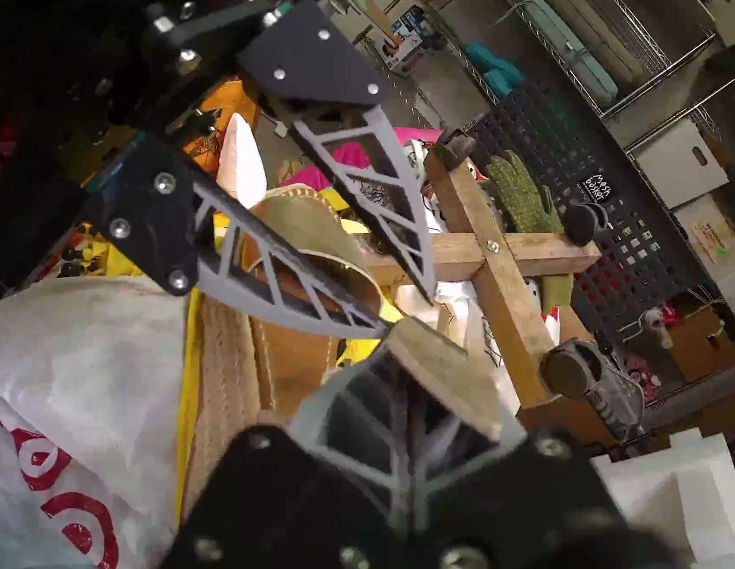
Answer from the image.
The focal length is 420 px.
Operator: Which is nearer in depth, pixel (420,42) or pixel (660,153)?
Robot: Pixel (660,153).
Operator: Camera distance of pixel (226,14)? No need to be exact.
Robot: 0.1 m.
Operator: What's the camera's distance to pixel (646,414)? No need to be exact.
Robot: 2.2 m.
Operator: How do pixel (296,209) and pixel (633,67) compare, which is closer to the camera?
Robot: Pixel (296,209).
Operator: How far is pixel (678,265) from me, looking through this camera? No need to be exact.
Robot: 0.6 m.
Operator: What is the direct line distance between pixel (633,67) and pixel (226,14)? No need to be exact.
Robot: 2.3 m.
